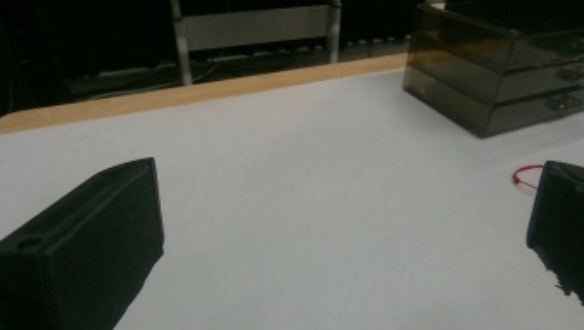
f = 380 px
* **viewer distance to the spot at (403,25):** 257.4 cm
* **more distant of the spot at (287,14) / the spot at (308,199):** The spot at (287,14)
* **farther from camera (the spot at (396,25) vs the spot at (337,109)):** The spot at (396,25)
* **depth at the spot at (555,31):** 33.3 cm
* **depth to the spot at (571,35):** 34.3 cm
